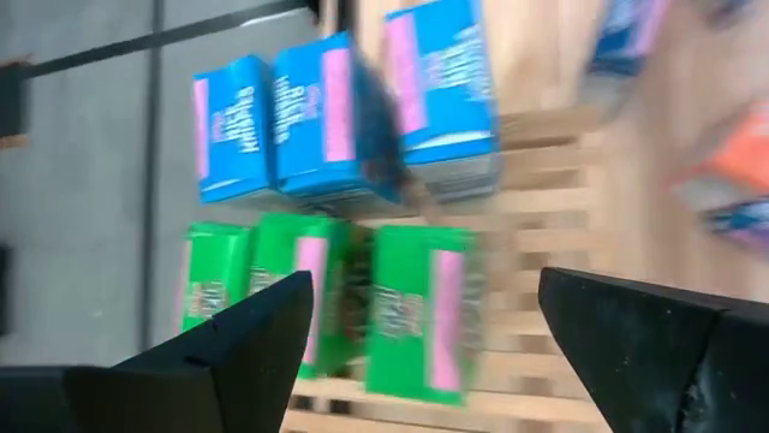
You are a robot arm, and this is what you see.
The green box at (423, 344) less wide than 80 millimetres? yes
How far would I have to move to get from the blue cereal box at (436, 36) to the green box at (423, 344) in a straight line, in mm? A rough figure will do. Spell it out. one hundred twenty-six millimetres
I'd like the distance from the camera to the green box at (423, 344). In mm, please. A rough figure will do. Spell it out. one hundred fifty millimetres
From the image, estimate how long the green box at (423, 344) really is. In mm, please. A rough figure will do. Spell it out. sixty-seven millimetres
